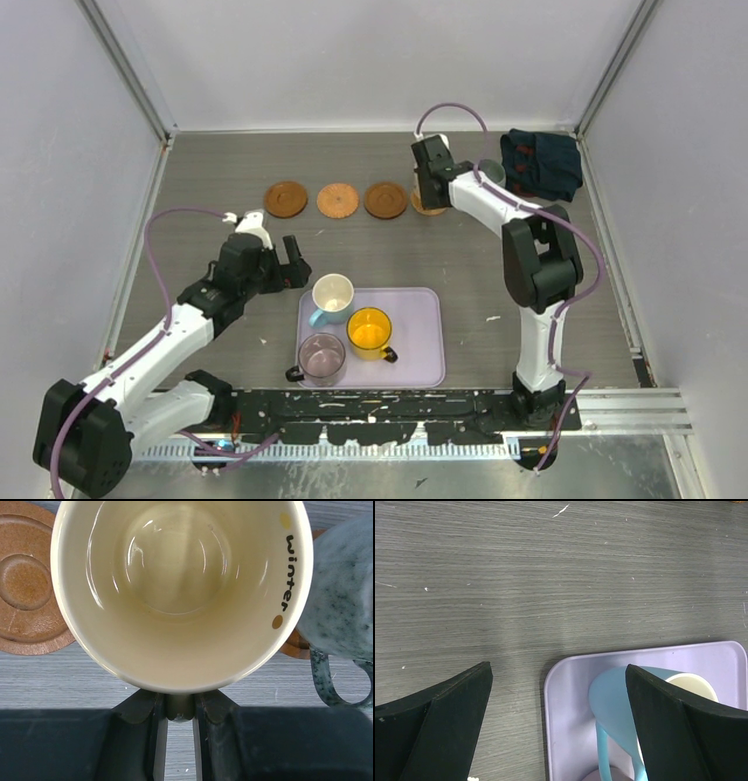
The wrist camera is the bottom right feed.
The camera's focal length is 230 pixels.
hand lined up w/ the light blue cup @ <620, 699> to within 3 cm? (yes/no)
no

